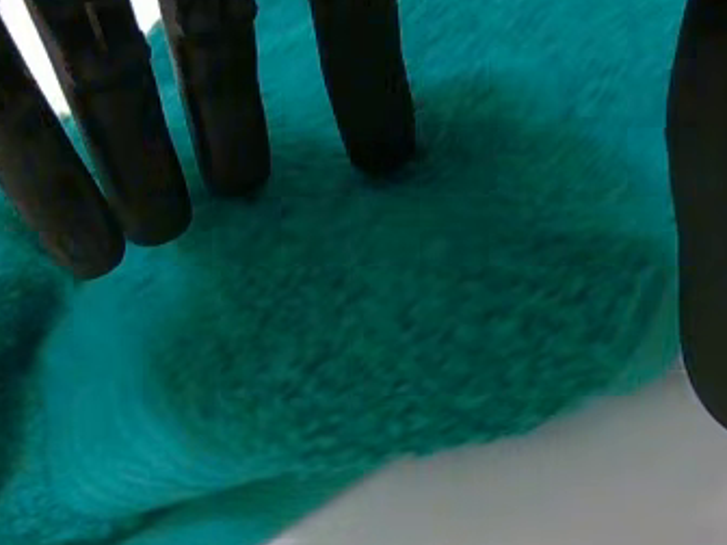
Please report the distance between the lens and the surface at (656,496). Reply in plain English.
The surface at (656,496) has a depth from the camera of 132 mm.
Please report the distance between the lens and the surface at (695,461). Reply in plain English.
The surface at (695,461) has a depth from the camera of 133 mm.
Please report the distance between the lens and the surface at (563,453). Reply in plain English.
The surface at (563,453) has a depth from the camera of 143 mm.
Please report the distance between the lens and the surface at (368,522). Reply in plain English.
The surface at (368,522) has a depth from the camera of 152 mm.
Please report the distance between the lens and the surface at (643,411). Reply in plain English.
The surface at (643,411) has a depth from the camera of 142 mm.
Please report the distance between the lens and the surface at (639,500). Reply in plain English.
The surface at (639,500) has a depth from the camera of 133 mm.
